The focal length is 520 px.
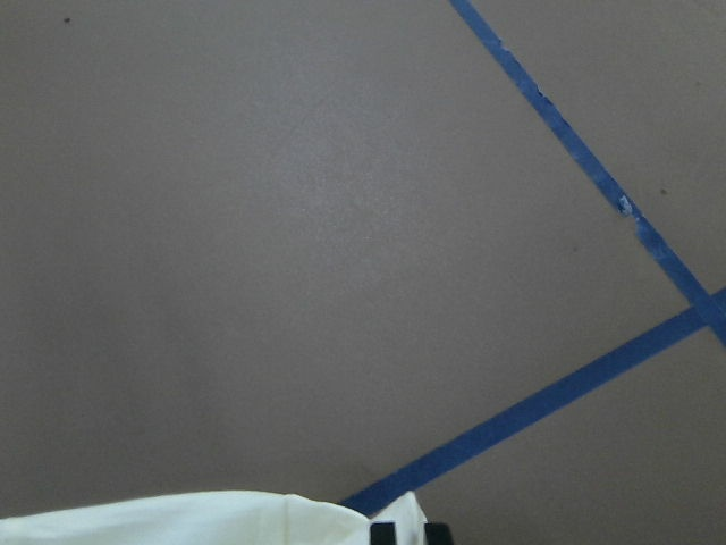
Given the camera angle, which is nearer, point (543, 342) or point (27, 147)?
point (543, 342)

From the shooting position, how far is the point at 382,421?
22.1 cm

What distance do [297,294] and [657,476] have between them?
16.8 centimetres

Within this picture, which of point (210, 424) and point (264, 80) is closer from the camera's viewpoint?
point (210, 424)

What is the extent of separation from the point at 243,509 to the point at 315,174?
0.159m

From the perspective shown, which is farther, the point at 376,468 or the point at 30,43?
the point at 30,43

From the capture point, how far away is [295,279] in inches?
9.77

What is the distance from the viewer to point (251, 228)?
0.259 m

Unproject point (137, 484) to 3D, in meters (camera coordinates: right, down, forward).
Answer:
(-0.093, 0.088, 0.216)

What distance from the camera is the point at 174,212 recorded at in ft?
0.868

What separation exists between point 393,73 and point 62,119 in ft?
0.609

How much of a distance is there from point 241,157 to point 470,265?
0.431 ft

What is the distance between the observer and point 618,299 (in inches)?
9.33

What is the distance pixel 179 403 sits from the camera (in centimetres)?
22.8

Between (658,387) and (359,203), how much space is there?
0.157 m

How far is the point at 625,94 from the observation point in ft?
0.919

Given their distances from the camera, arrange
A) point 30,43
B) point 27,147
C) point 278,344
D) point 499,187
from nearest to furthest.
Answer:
point 278,344 < point 499,187 < point 27,147 < point 30,43

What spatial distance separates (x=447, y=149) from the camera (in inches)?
10.71

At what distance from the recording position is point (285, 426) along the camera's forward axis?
222mm

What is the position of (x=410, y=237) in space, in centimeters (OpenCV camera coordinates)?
(2.2, -1.6, 25.4)

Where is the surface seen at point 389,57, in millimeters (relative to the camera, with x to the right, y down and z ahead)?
(14, -121, 297)

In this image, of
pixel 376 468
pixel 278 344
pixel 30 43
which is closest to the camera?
pixel 376 468

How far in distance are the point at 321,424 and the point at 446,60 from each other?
207 mm
